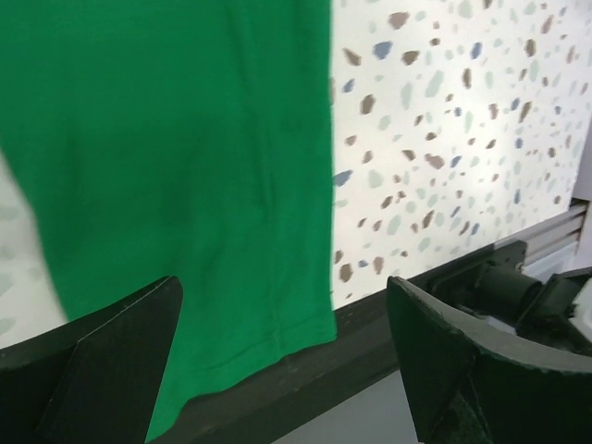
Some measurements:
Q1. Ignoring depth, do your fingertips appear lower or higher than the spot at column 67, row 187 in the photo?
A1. lower

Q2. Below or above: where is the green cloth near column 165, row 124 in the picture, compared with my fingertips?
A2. above

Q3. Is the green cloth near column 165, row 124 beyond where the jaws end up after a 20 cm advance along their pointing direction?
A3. no

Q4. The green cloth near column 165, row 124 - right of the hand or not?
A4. no

